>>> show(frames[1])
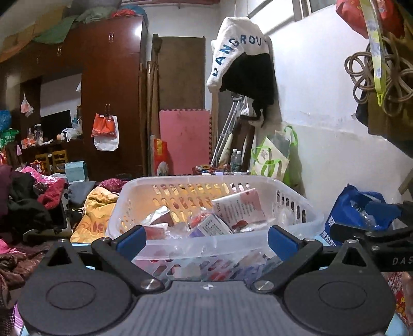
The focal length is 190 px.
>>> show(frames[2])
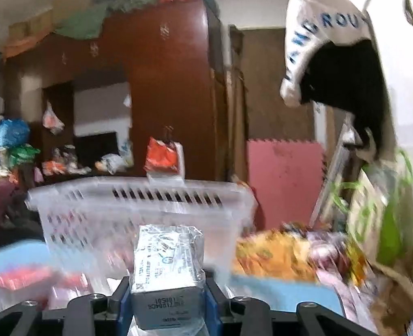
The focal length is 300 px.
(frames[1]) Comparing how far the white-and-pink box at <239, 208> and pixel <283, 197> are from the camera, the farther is pixel <283, 197>.
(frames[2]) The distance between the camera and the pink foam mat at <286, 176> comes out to 109.3 in.
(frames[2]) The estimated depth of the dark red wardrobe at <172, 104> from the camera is 102.5 in.
